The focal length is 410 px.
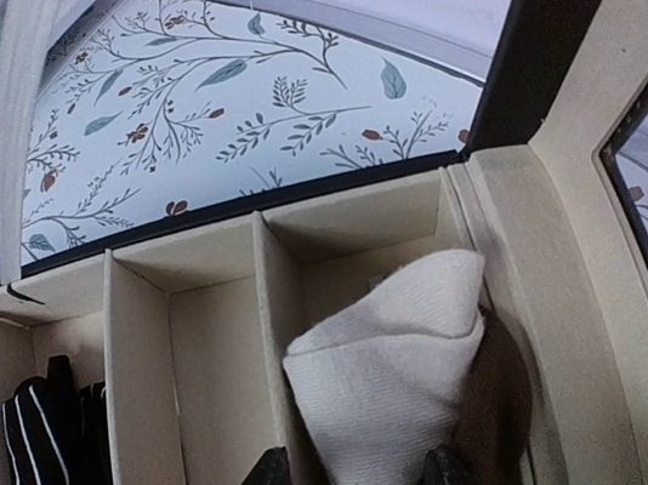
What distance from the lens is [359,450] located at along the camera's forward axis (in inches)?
3.55

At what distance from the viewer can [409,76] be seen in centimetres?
20.0

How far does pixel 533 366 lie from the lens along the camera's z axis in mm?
91

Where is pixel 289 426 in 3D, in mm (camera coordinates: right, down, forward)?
(-10, 48, 101)

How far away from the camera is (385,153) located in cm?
18.4

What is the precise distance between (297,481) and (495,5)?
9.29 inches

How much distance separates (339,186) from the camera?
126 millimetres

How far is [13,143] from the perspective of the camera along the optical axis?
0.076 m

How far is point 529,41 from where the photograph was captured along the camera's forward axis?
78mm

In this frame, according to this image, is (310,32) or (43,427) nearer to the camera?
(43,427)

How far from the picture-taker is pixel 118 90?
0.249 metres

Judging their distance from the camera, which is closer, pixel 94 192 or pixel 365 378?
pixel 365 378

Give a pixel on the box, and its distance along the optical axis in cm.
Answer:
(362, 214), 13.3 cm

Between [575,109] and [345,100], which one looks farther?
[345,100]

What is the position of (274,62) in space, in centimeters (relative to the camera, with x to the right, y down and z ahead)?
(-2.9, -10.4, 22.4)

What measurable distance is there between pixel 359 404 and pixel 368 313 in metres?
0.022

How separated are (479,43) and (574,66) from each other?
0.156 metres

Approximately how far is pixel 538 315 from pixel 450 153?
2.20 inches

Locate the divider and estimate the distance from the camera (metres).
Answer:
[274,329], 0.113 metres
